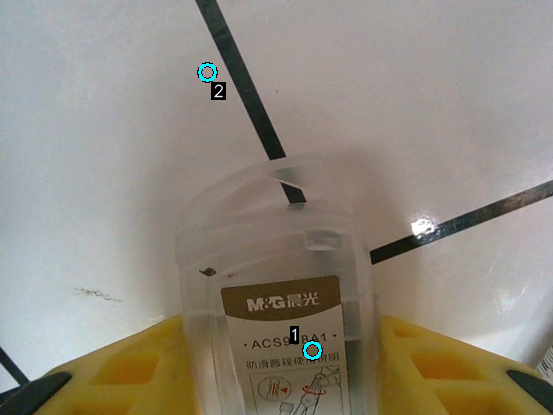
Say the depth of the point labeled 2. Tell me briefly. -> I'd estimate 7.4 centimetres.
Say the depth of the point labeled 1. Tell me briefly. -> Depth: 7.8 centimetres.
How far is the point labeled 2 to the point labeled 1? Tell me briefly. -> Around 6.6 centimetres, point to point.
